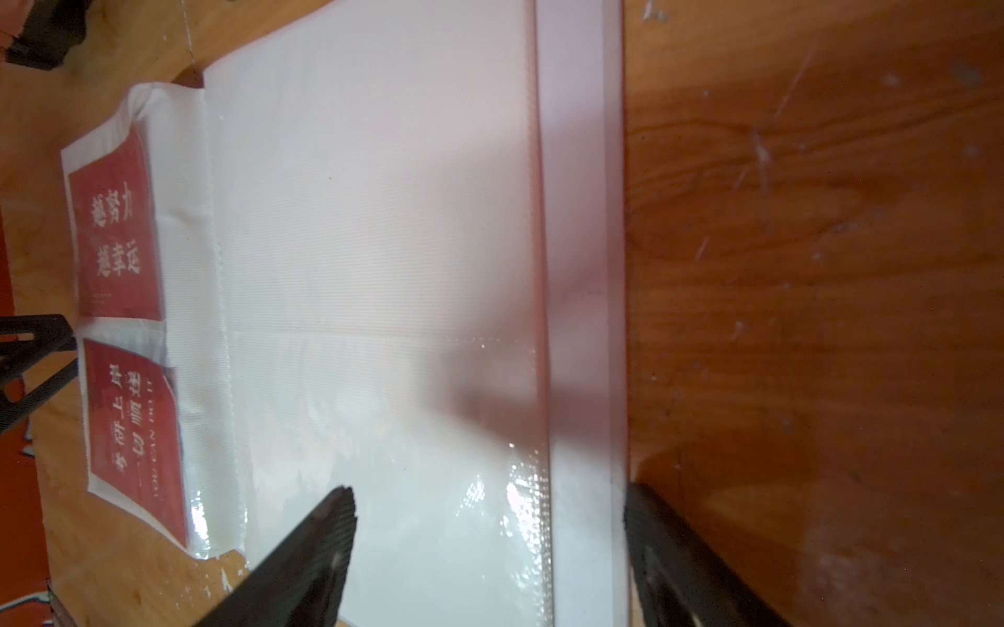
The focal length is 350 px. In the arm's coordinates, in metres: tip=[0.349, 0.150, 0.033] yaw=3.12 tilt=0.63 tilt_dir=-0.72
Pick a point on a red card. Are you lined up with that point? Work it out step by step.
Red card: at (110, 186)
Going straight down, the gripper lands at: (526, 472)
Gap right in the picture ≈ -0.271 m
Gap up in the picture ≈ 0.110 m
Picture right, in the arm's axes = (cos(yaw), sin(yaw)) = (cos(3.12), sin(3.12)) = (-1.000, 0.022)
Picture up, in the arm's axes = (-sin(yaw), cos(yaw)) = (-0.022, -1.000)
Move = gap right × picture right + gap up × picture up = -0.271 × (-1.000, 0.022) + 0.110 × (-0.022, -1.000) = (0.269, -0.116) m
Target = tip + move = (0.349, 0.150) + (0.269, -0.116) = (0.618, 0.034) m
Length of the move = √(0.269² + (-0.116)²) = 0.293 m
Lined up (within 0.02 m)? 0.293 ≥ 0.02, so no
